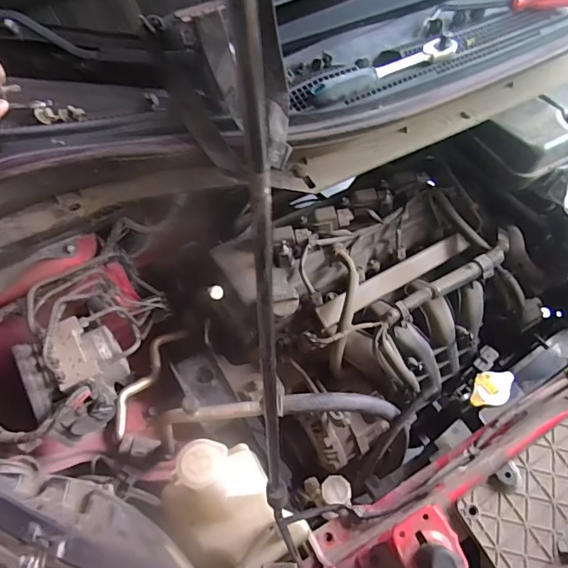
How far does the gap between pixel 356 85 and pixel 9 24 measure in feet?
1.142

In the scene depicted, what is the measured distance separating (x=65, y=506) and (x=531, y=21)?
0.738 m

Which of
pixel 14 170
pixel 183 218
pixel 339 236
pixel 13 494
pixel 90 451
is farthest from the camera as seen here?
pixel 183 218

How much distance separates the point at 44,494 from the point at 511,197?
0.752 m

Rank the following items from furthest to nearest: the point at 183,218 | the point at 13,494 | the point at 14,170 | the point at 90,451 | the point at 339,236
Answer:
the point at 183,218
the point at 339,236
the point at 90,451
the point at 14,170
the point at 13,494

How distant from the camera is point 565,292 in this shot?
1.237m

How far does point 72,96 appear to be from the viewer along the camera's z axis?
508mm

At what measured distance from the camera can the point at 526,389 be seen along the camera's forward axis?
685 mm

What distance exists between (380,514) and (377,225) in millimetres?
432

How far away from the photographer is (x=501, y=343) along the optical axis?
30.73 inches

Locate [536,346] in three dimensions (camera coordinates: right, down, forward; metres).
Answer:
(0.412, 0.103, 0.731)

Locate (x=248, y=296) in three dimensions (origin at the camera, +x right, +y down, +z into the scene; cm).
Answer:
(-5.2, 1.9, 68.9)

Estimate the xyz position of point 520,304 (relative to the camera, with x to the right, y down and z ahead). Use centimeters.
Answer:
(38.7, 3.4, 73.6)

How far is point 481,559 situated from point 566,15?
661 mm

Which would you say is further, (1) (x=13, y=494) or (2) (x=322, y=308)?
(2) (x=322, y=308)

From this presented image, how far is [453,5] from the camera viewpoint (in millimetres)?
573

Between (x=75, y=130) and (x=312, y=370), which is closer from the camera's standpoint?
(x=75, y=130)

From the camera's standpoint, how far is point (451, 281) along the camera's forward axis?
686 mm

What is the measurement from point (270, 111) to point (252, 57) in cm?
31.6

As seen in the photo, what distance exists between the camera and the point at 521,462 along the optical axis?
0.490m

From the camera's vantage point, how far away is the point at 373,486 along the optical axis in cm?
61.3

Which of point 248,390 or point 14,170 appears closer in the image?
point 14,170

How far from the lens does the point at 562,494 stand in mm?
476
